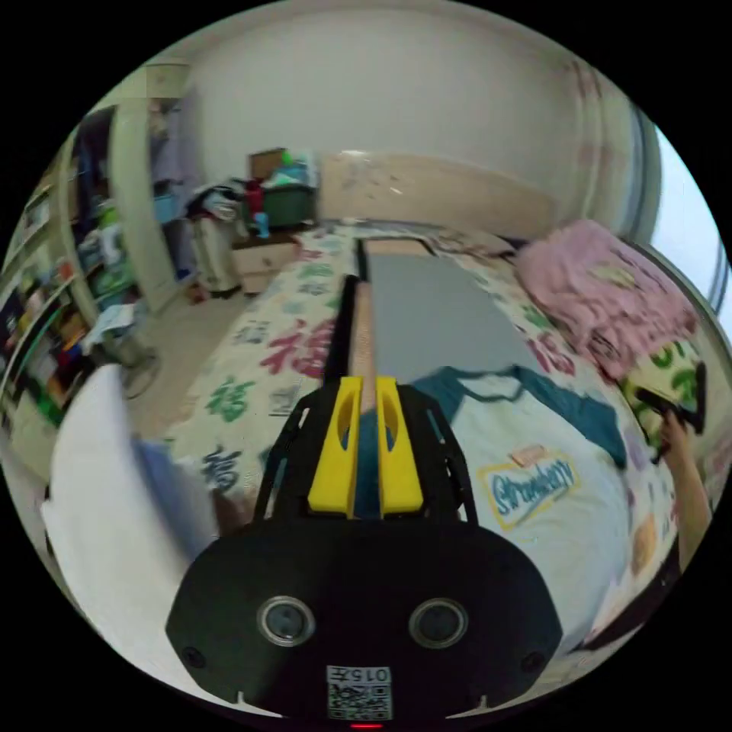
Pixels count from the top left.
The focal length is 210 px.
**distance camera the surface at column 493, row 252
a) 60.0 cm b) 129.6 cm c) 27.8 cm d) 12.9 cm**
b

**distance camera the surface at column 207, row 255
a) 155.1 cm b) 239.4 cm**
a

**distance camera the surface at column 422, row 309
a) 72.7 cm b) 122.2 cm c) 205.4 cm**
a

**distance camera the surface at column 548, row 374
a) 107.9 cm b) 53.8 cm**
b

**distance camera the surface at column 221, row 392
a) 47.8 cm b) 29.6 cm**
a

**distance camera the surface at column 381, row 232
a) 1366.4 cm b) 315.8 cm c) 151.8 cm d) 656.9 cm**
c

